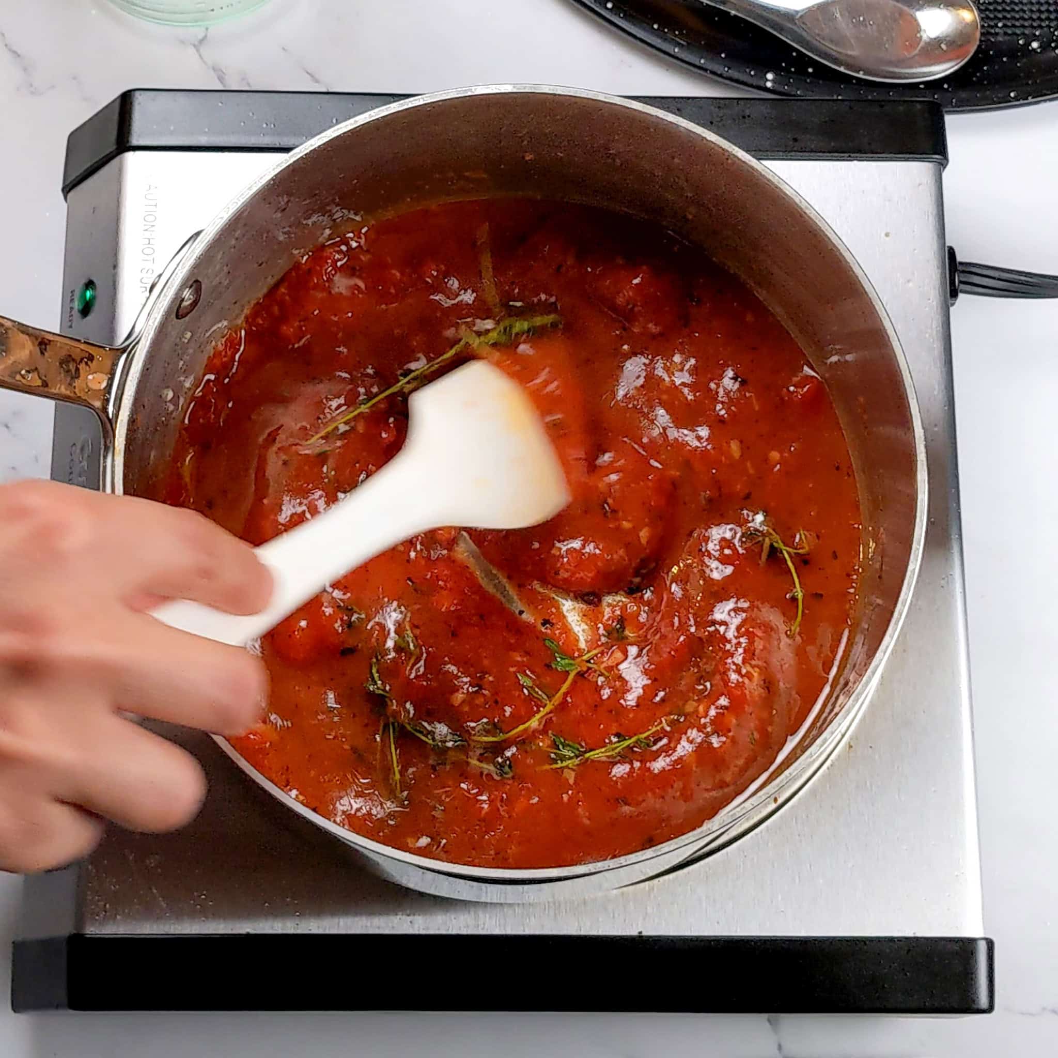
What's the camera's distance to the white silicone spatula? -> Maybe 18.7 inches.
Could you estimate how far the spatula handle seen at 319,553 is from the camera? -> Estimated at 18.0 inches.
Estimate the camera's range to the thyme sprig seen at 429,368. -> The depth is 19.7 inches.
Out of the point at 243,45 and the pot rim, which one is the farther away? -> The point at 243,45, by depth.
